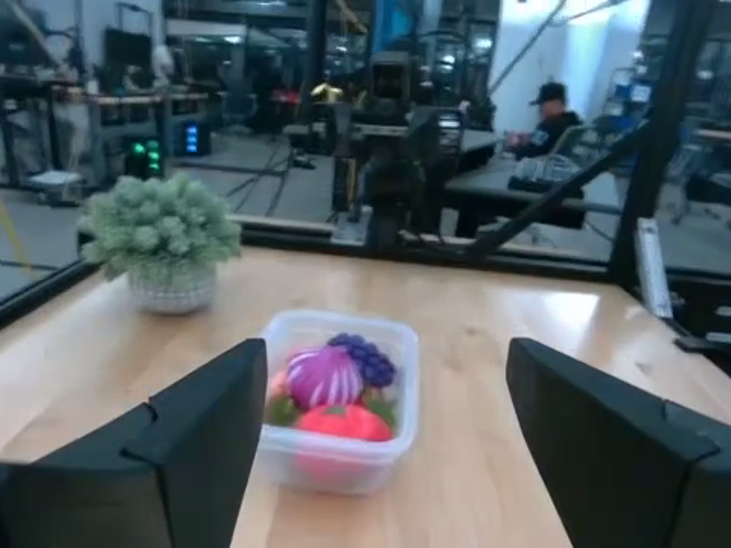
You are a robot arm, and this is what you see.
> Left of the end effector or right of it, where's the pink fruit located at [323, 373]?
I'm going with left.
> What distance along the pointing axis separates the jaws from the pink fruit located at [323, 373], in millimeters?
About 205 millimetres along the axis.
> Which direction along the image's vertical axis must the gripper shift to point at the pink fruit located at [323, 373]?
Down, as the camera sees it.
